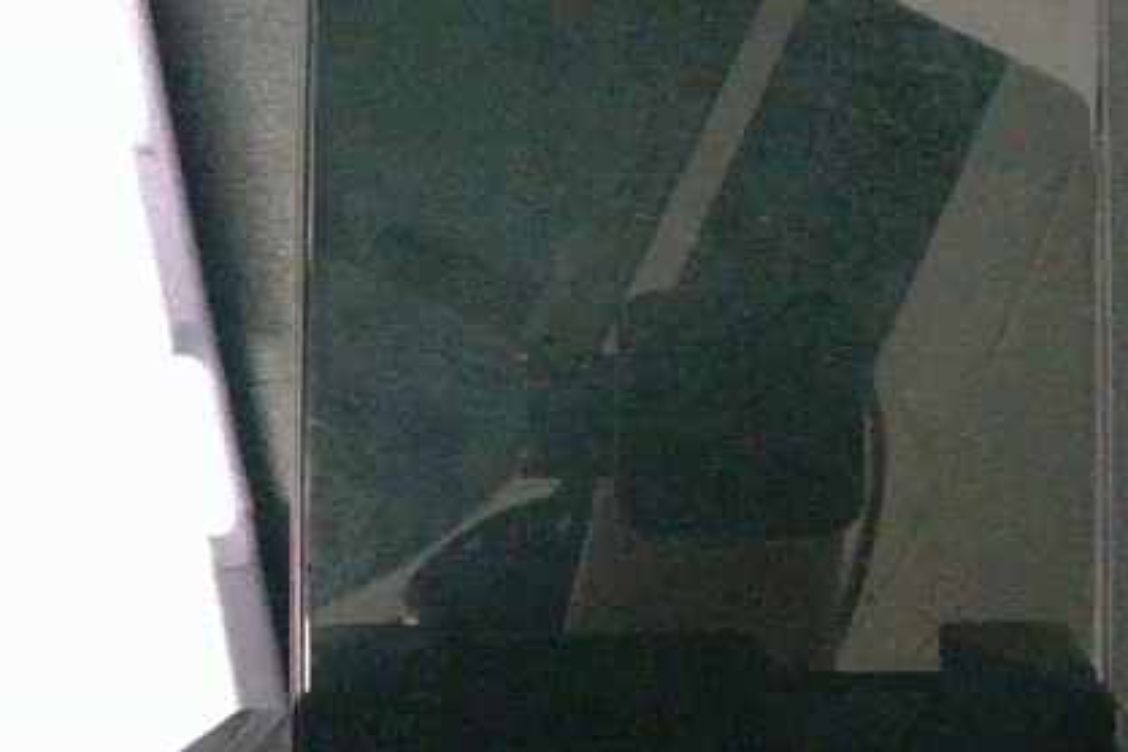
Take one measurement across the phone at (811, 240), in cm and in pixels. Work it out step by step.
Real size ≈ 7.1 cm
Endpoints: (309, 244), (1105, 239)
Size in the image = sqrt((1105 - 309)^2 + (244 - 239)^2) = 796 px
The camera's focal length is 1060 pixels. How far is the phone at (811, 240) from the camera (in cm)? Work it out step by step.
Depth = focal length * real size / size in the image = 1060 * 7.1 / 796 = 9.5 cm
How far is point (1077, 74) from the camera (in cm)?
9.4
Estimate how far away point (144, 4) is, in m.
0.116
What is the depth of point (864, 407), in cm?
9.3
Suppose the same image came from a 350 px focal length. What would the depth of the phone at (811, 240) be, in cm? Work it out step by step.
Depth = focal length * real size / size in the image = 350 * 7.1 / 796 = 3.1 cm
